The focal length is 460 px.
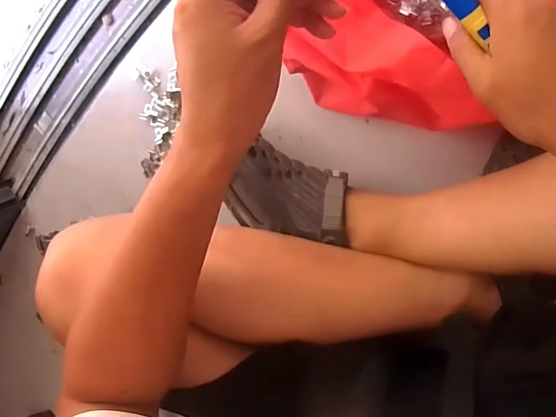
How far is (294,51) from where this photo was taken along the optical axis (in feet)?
1.482

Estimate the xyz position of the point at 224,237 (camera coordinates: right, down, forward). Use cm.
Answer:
(-5.1, 2.8, 43.1)

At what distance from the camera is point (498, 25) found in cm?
23.1

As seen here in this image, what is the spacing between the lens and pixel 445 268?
431 millimetres

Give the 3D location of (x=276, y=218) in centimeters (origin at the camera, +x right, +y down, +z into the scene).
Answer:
(-0.2, 1.0, 47.1)

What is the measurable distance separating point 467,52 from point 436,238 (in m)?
0.211

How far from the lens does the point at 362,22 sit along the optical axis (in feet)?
1.339

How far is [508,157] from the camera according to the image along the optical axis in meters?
0.426

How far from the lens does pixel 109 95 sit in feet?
1.947

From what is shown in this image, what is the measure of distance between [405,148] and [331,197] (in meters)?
0.128

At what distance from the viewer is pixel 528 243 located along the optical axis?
34.9 cm

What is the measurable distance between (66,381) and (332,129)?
1.292 feet

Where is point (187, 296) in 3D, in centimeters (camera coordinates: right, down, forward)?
(-6.6, 6.4, 32.4)

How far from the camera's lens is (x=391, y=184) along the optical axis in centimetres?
54.4

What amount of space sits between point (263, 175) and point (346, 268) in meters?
0.125

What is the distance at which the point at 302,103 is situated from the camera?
0.528m
